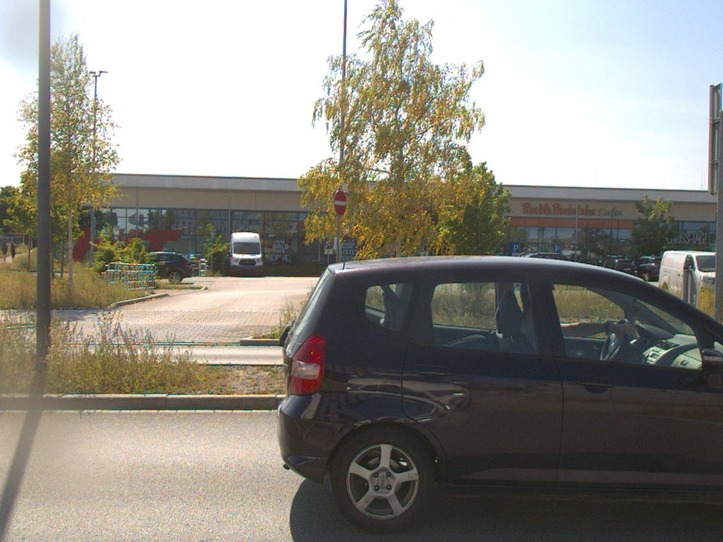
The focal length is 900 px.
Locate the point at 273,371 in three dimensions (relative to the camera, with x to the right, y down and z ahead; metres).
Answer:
(-0.50, 0.54, 5.08)

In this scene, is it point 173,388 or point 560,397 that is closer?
point 560,397

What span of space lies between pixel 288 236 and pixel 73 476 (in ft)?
205

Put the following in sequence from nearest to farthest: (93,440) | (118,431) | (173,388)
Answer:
(93,440)
(118,431)
(173,388)

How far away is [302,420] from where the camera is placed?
4991 mm

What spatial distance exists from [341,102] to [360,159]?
1.98 meters

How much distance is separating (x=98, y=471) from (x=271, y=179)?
5823cm

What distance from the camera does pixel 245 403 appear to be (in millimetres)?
5035

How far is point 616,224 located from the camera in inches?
2838

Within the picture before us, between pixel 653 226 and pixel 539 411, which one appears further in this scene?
pixel 653 226

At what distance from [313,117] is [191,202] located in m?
45.4

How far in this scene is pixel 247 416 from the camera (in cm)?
504

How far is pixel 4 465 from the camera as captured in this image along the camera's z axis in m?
6.41

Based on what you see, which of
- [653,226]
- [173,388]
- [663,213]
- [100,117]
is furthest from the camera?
[663,213]

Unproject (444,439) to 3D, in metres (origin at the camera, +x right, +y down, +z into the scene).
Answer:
(0.47, 0.90, 5.06)

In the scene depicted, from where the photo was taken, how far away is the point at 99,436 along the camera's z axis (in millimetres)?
7387

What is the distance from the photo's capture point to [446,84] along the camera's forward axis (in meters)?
24.0

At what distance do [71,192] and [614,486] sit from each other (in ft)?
69.1

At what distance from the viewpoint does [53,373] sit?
8.96 metres

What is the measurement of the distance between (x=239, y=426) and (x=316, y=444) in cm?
47

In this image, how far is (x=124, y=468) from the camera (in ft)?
21.1

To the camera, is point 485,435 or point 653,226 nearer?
point 485,435

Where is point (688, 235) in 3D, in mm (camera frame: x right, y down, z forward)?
(26189, -2709, 72379)
